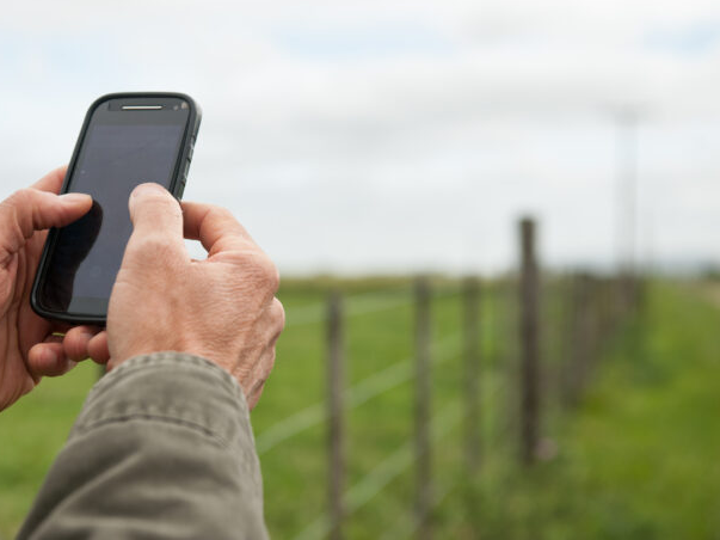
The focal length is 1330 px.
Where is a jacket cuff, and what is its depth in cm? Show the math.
Pixel: (174, 399)
Edges: (96, 385), (248, 416)
Span in pixels = √((248 - 96)² + (416 - 385)²) = 155 px
True span ≈ 9.5 cm
Depth = focal length · true span / span in pixels = 1330 · 9.5 / 155 = 81.5 cm
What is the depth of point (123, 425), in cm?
78.2
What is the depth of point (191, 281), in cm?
92.3
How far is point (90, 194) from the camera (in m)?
1.131
